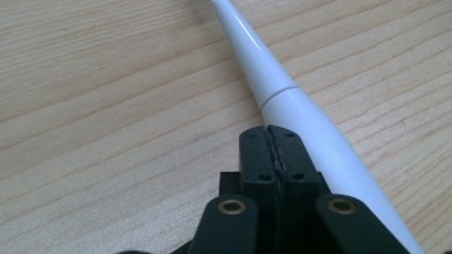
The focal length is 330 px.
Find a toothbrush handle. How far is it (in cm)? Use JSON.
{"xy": [292, 113], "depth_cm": 9.8}
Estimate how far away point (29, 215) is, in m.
0.108
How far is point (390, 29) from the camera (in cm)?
15.3
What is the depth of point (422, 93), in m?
0.139
